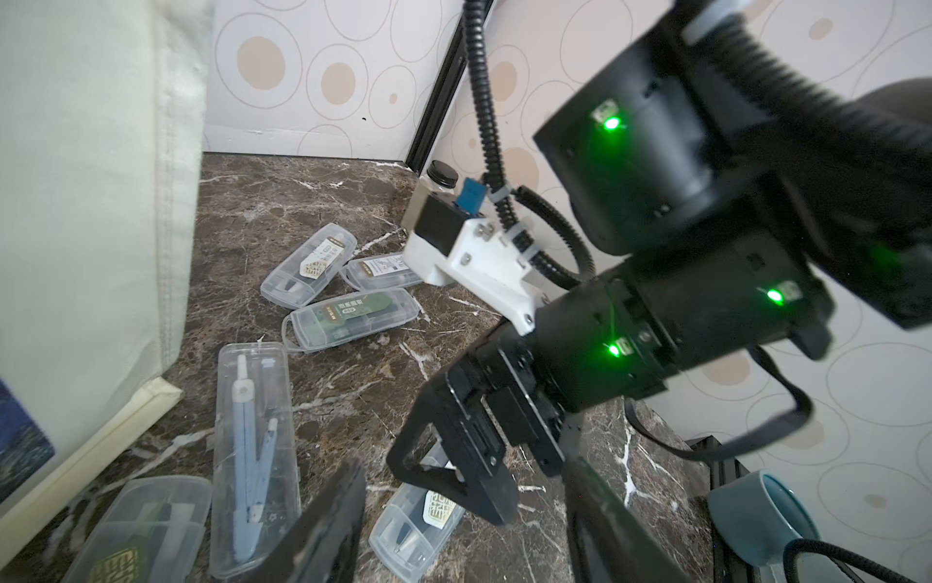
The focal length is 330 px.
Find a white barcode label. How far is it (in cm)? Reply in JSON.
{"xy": [315, 264], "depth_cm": 33.6}
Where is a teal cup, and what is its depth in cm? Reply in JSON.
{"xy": [758, 513], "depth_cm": 35.2}
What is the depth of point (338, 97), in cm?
51.5
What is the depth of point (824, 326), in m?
0.114
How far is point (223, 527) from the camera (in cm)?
18.3
